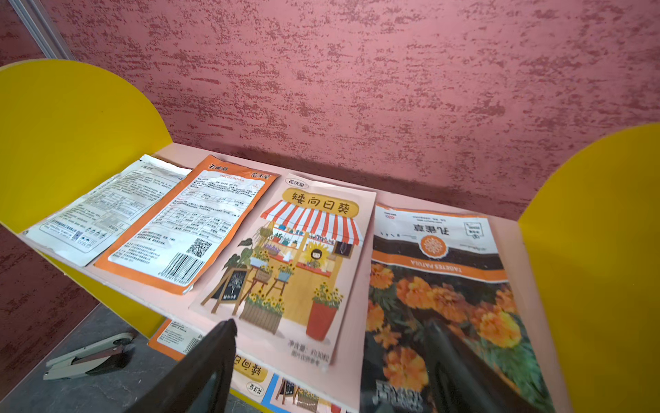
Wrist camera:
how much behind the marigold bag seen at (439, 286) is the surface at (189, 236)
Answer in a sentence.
It's 3.5 centimetres deeper.
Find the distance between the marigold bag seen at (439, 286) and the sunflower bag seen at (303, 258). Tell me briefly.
Roughly 11.9 centimetres in a straight line.
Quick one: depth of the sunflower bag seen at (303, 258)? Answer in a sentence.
It's about 21.4 centimetres away.
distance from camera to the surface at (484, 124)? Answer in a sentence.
I'd estimate 33.8 centimetres.
